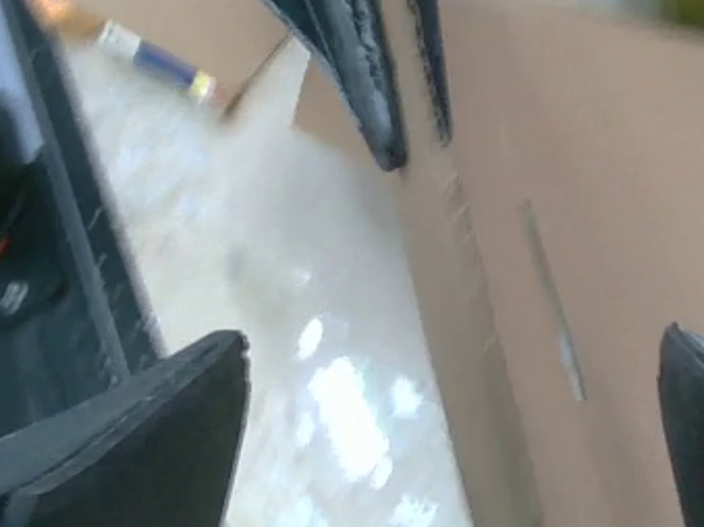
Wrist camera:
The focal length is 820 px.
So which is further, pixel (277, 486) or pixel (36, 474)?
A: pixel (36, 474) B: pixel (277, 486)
B
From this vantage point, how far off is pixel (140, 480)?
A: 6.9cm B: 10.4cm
B
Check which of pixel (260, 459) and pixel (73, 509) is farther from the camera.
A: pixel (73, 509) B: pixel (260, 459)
B
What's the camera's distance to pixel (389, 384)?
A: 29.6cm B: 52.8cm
B
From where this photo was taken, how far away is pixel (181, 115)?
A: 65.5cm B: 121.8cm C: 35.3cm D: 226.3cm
A
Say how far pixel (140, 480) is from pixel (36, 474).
1.9cm
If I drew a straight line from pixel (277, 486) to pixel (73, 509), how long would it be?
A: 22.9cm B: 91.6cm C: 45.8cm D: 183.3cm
C
